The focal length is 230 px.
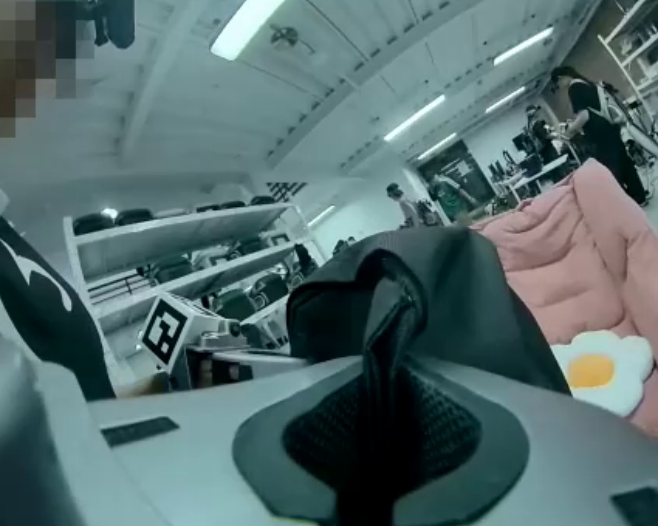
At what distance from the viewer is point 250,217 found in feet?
7.621

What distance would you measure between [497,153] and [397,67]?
3.550 m

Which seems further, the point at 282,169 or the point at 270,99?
the point at 282,169

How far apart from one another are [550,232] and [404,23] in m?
2.796

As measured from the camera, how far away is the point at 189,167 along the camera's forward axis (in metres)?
2.561

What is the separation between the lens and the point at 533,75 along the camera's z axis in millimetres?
3154

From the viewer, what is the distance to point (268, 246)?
93.79 inches

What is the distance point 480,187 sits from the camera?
14.603 feet

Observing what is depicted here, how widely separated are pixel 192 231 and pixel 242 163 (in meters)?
1.526

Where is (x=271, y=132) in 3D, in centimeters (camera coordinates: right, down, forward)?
(-81.8, -168.7, 286.1)

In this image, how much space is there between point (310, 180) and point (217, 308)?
3.029m

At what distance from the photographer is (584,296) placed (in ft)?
1.544

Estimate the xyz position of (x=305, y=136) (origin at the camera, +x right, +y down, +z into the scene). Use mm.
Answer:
(-375, -1700, 2977)

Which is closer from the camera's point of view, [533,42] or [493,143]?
[533,42]

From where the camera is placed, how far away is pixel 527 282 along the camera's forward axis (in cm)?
64.5

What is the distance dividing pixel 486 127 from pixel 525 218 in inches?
217.62

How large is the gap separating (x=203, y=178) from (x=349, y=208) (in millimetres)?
3269

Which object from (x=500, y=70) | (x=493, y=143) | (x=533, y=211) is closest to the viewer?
(x=533, y=211)

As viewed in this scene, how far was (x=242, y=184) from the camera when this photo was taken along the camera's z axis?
3.202m

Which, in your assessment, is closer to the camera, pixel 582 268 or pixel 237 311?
pixel 582 268

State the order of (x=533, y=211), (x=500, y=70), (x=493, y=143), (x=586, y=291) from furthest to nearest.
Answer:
(x=493, y=143), (x=500, y=70), (x=533, y=211), (x=586, y=291)

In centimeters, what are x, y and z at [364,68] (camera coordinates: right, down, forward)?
(30.8, -231.3, 224.4)

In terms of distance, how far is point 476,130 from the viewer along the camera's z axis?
428.7cm
